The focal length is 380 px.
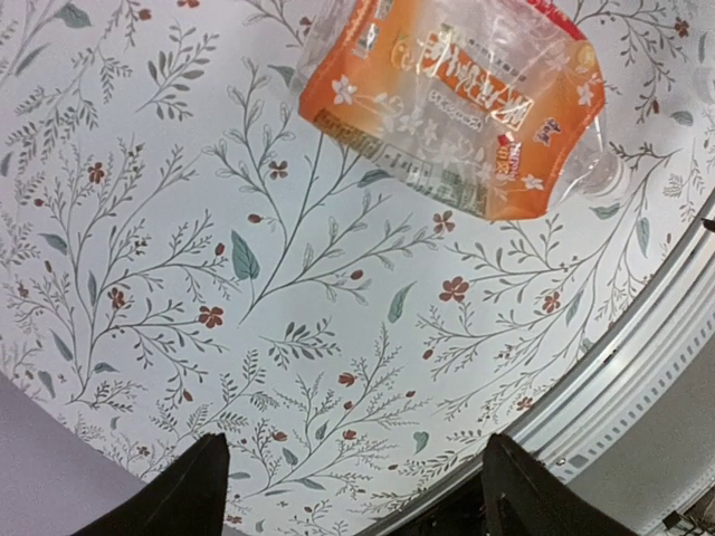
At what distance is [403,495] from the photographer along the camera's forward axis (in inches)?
12.32

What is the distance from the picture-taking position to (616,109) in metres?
0.201

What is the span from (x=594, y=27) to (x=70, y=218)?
382mm

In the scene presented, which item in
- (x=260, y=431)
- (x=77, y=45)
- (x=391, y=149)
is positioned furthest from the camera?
(x=260, y=431)

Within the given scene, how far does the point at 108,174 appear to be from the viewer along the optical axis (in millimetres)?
210

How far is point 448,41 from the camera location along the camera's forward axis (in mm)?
144

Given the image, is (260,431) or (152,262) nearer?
(152,262)

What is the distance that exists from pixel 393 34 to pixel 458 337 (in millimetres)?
196

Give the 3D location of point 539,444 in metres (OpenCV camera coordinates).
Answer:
(0.171, 0.169, 0.298)

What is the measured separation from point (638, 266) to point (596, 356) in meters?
0.082

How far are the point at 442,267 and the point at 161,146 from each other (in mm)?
192

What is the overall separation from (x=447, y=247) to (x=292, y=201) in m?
0.099

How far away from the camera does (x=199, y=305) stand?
242 mm

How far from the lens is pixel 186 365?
259mm

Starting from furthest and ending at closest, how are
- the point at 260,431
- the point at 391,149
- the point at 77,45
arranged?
the point at 260,431
the point at 77,45
the point at 391,149

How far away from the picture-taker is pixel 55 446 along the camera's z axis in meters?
0.305

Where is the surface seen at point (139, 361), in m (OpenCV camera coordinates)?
(-0.167, 0.076, 0.258)

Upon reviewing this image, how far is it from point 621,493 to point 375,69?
1.789 feet

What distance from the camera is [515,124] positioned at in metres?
0.176

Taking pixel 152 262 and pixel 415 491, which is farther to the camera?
pixel 415 491

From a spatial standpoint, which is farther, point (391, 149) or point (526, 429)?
point (526, 429)

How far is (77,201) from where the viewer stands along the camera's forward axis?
0.706 ft

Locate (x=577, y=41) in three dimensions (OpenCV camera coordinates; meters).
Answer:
(0.108, -0.108, 0.142)
